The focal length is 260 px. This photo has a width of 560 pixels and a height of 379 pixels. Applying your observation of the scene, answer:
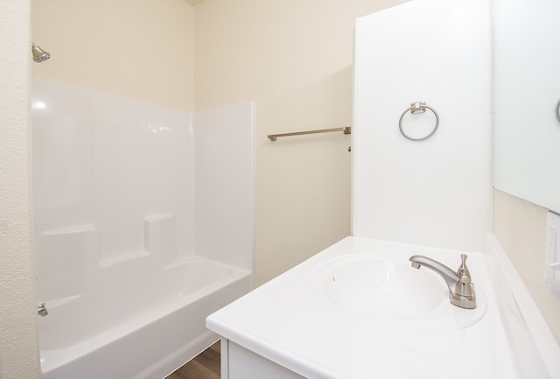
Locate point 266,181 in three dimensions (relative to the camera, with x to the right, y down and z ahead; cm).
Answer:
(-10, -6, 184)

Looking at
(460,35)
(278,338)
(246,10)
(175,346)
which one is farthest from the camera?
(246,10)

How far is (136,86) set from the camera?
1.87 m

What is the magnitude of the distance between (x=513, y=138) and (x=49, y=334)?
7.10 ft

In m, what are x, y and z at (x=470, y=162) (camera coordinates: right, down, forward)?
(0.70, -0.10, 0.94)

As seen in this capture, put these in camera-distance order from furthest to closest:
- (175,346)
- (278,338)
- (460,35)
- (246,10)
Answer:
(246,10)
(175,346)
(460,35)
(278,338)

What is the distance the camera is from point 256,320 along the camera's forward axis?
52 centimetres

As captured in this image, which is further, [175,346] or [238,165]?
[238,165]

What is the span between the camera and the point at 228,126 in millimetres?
1999

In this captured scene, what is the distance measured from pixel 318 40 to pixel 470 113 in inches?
39.4

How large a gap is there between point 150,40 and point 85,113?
2.55 feet

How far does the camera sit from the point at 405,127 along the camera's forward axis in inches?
41.6

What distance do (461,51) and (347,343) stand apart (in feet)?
3.53

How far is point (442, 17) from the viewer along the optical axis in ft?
3.21

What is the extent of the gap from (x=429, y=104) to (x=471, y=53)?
206 millimetres

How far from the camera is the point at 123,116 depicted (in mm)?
1786

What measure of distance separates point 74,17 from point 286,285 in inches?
78.9

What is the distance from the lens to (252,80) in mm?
1867

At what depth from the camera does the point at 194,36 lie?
2234 mm

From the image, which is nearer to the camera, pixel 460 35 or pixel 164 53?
pixel 460 35

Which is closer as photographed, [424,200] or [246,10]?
[424,200]

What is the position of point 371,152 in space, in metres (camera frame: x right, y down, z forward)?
(0.40, -0.16, 1.14)

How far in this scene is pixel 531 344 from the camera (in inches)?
13.5
